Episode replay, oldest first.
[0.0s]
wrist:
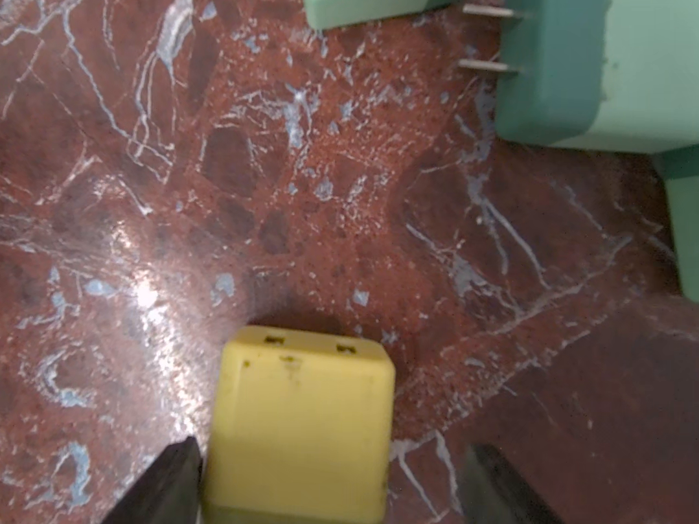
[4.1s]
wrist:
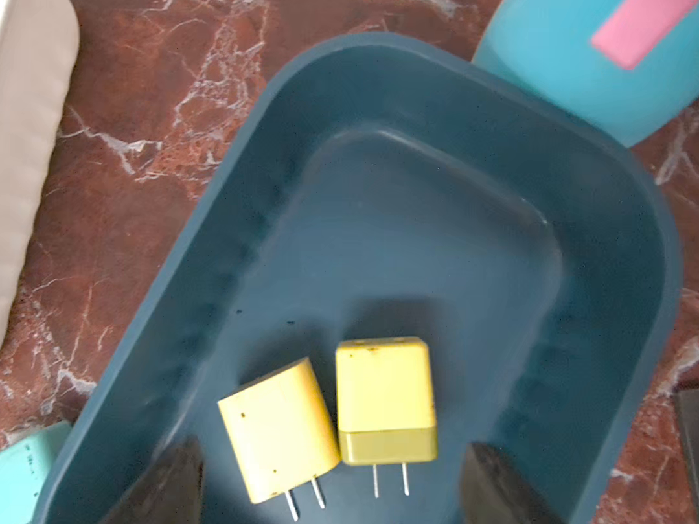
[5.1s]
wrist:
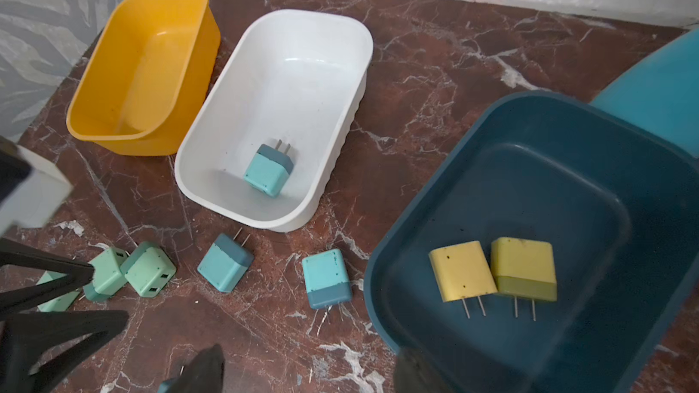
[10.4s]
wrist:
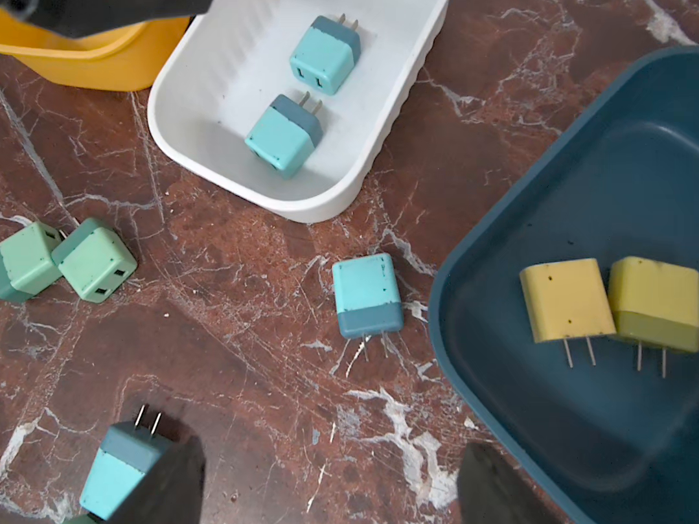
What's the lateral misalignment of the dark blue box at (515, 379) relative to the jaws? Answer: 11.6 centimetres to the right.
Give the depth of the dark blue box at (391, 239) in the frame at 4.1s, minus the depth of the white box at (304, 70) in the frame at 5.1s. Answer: -17.7 centimetres.
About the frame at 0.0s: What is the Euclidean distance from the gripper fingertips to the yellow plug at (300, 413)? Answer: 1.2 centimetres.
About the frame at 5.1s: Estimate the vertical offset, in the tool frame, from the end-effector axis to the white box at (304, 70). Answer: 5.3 centimetres up.
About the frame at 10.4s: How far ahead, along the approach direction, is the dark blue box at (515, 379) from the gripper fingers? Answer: 14.0 centimetres.
